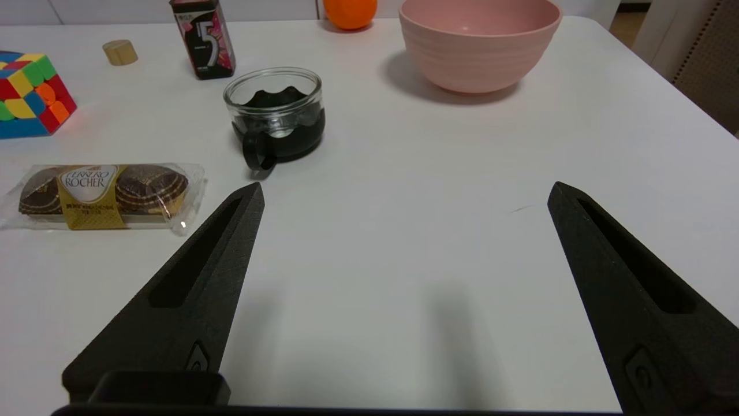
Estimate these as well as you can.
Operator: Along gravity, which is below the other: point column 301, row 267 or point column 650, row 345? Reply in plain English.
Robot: Point column 301, row 267 is lower.
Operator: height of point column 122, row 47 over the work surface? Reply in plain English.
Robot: Its height is 1.8 centimetres.
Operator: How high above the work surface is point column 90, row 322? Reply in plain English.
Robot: It's 0.0 centimetres up.
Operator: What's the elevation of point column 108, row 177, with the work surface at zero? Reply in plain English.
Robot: Its height is 3.3 centimetres.
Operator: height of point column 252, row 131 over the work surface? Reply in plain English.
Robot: Its height is 3.5 centimetres.
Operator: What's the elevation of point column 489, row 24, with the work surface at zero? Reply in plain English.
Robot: It's 4.3 centimetres up.
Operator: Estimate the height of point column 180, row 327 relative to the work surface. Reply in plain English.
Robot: Its height is 12.4 centimetres.
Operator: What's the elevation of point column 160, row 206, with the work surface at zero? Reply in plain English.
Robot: Its height is 1.9 centimetres.
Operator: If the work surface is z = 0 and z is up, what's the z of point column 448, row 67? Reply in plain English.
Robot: It's 4.2 centimetres up.
